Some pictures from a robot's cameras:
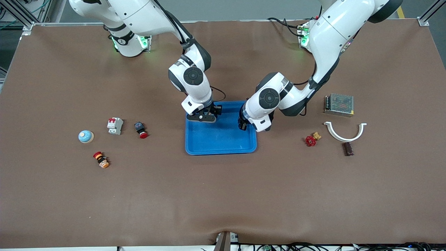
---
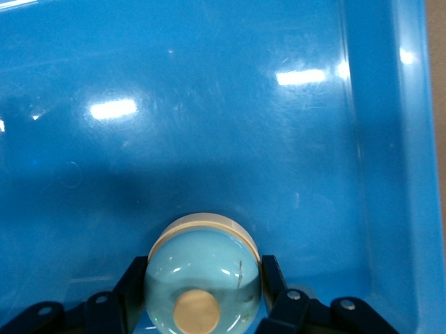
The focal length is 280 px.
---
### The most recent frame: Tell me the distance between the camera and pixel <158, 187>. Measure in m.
0.169

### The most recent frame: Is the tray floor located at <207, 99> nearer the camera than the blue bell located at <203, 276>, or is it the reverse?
blue bell

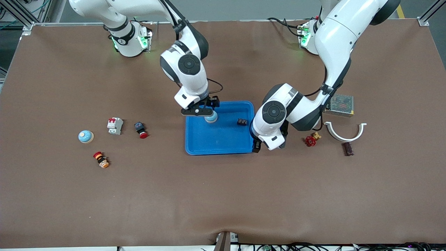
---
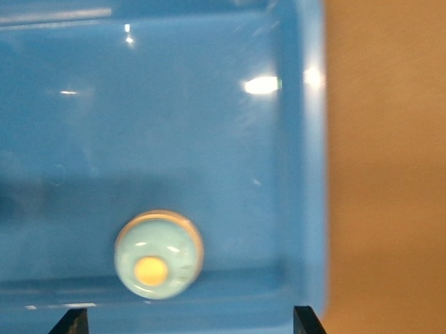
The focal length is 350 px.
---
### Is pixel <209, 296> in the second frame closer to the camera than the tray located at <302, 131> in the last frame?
yes

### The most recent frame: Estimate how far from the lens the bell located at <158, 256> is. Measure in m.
0.230

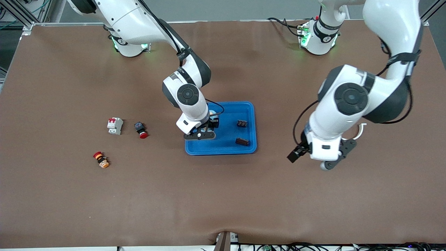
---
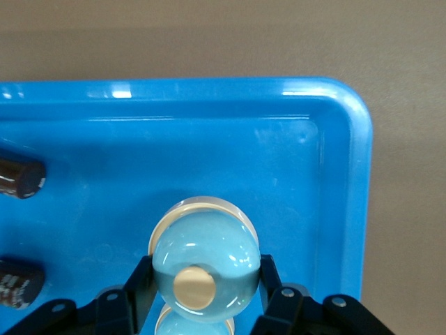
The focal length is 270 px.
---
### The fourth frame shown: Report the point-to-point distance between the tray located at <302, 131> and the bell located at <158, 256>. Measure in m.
0.127

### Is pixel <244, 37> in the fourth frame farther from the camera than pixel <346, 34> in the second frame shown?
yes

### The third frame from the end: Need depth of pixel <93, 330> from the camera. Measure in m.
0.253

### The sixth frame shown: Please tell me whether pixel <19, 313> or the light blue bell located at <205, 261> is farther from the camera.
pixel <19, 313>

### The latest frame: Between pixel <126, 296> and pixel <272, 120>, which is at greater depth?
pixel <272, 120>

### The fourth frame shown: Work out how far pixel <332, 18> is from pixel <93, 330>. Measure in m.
0.290

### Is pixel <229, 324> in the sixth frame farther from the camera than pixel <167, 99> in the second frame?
yes

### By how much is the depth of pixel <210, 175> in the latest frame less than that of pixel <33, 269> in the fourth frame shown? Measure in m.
0.063

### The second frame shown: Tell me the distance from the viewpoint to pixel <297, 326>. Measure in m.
0.089

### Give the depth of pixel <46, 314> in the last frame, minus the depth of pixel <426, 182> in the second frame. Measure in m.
-0.028

